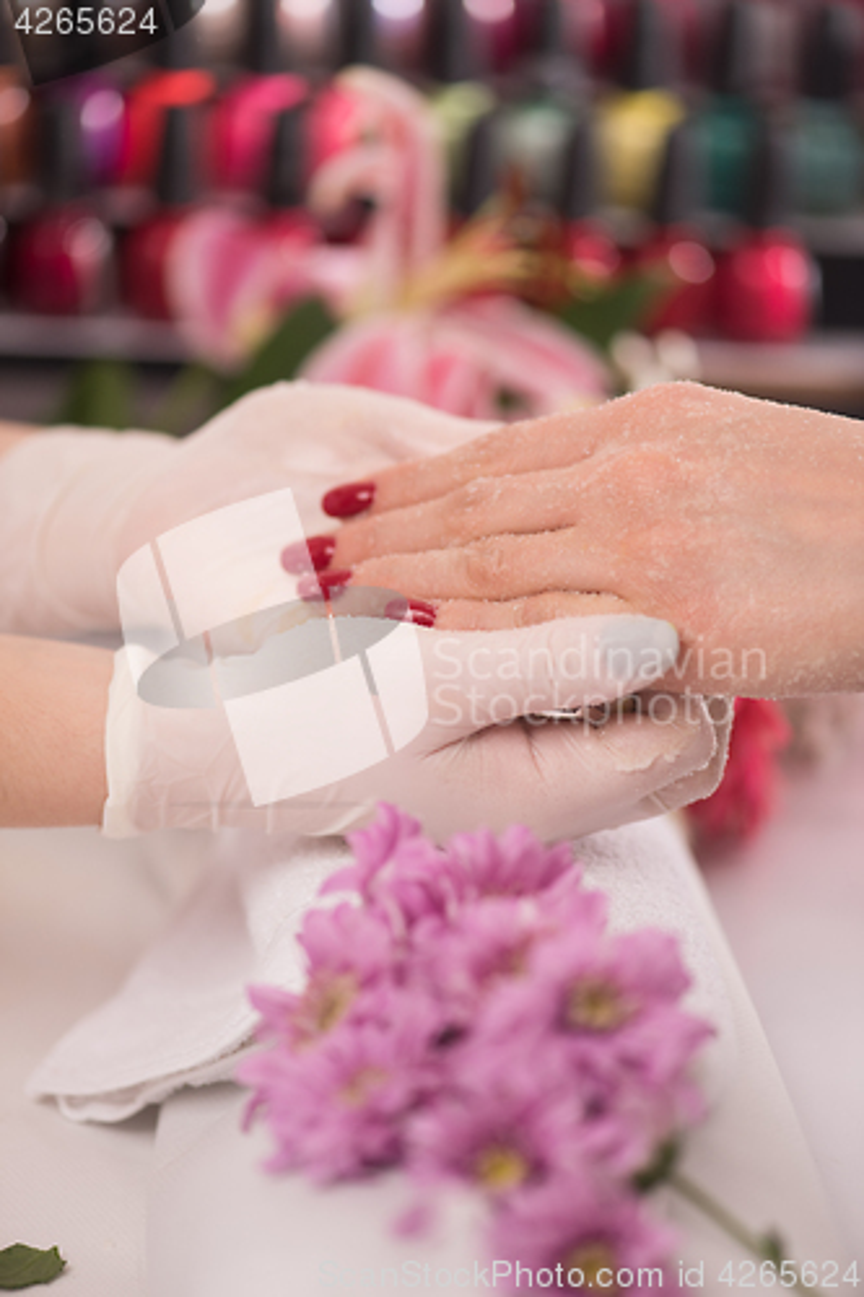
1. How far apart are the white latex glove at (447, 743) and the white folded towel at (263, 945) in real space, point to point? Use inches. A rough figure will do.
3 inches.
